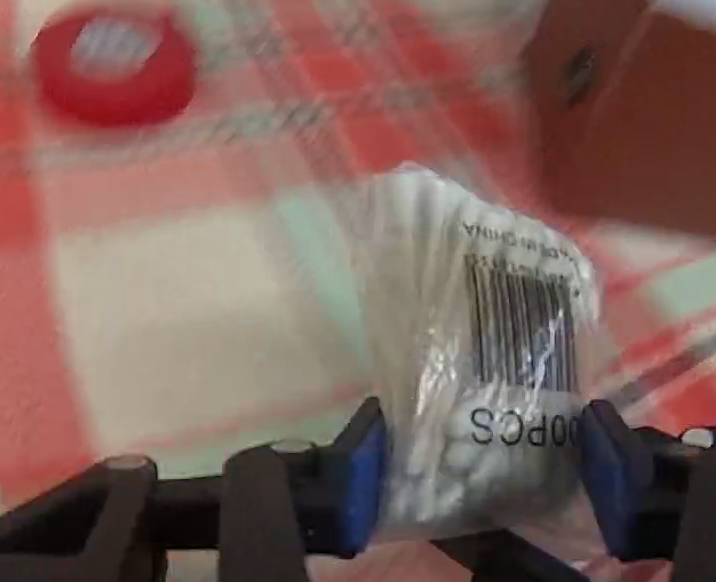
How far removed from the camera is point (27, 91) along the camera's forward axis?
27.2cm

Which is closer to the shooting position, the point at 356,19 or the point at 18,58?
the point at 18,58

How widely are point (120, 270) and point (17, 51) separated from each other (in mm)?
130

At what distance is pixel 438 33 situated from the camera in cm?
34.8

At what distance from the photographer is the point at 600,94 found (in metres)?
0.24

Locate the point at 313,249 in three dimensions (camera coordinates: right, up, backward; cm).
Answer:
(-1.5, 1.4, -25.1)

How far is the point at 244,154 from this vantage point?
0.901ft

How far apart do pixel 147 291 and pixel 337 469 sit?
0.456ft

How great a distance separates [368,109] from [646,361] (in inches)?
5.94

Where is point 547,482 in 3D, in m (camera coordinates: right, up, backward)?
(0.035, -0.037, -0.135)

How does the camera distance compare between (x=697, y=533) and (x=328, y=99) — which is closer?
(x=697, y=533)

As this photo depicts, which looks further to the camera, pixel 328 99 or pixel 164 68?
pixel 328 99

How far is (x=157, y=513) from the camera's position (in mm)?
94

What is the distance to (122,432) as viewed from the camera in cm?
19.6

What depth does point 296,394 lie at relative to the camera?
0.707 feet

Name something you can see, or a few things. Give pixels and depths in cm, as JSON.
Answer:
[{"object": "plaid tablecloth", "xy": [11, 251], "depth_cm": 22.6}, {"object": "red tape roll", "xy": [116, 71], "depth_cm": 26.9}]

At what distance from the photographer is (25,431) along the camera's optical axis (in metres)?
0.19

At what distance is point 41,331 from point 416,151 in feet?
0.53
